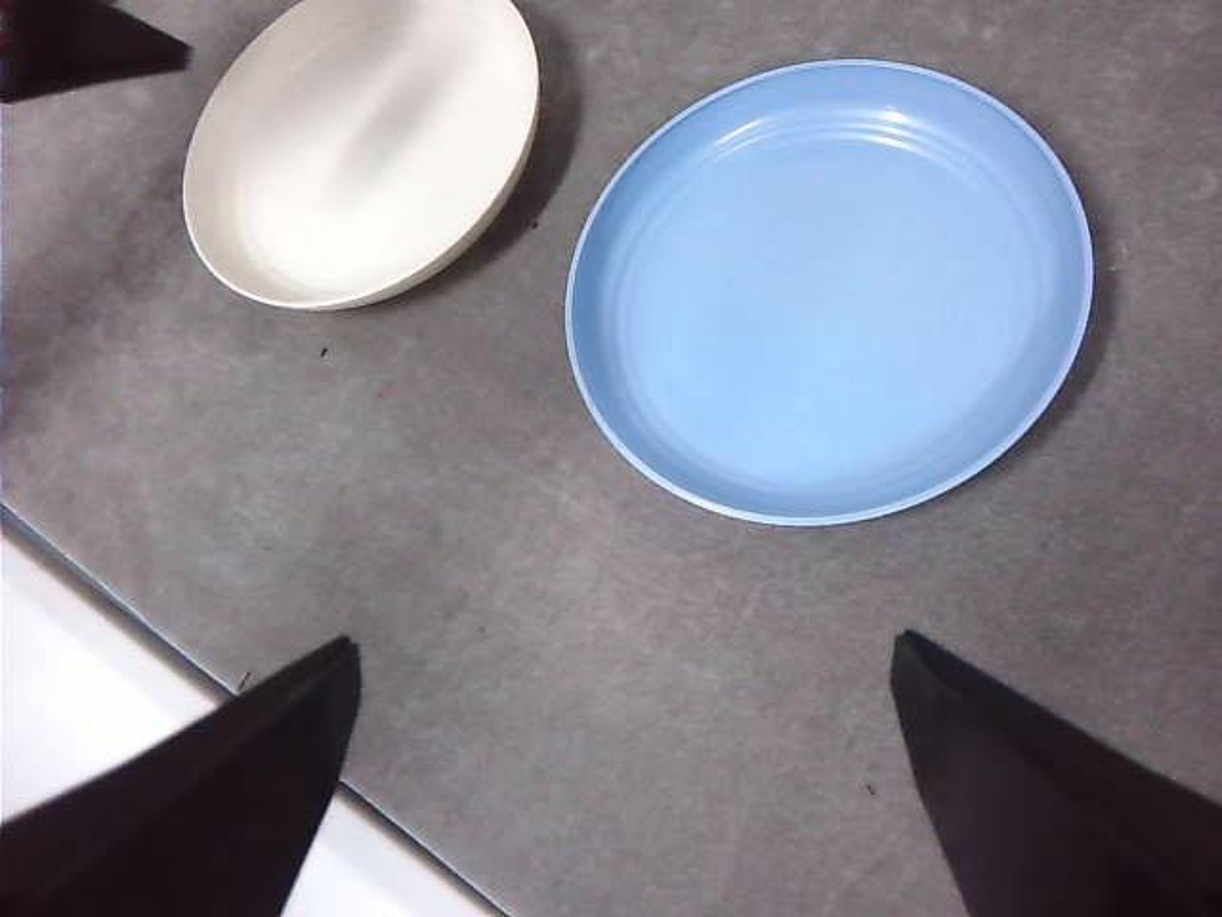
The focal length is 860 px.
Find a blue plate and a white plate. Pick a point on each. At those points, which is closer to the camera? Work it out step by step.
Blue plate: pixel (829, 304), depth: about 35.2 cm
White plate: pixel (363, 138), depth: about 45.4 cm
Depths: 35.2 < 45.4
Closer to the camera: blue plate
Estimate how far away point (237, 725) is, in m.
0.09
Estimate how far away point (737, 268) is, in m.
0.37
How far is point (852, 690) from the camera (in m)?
0.31
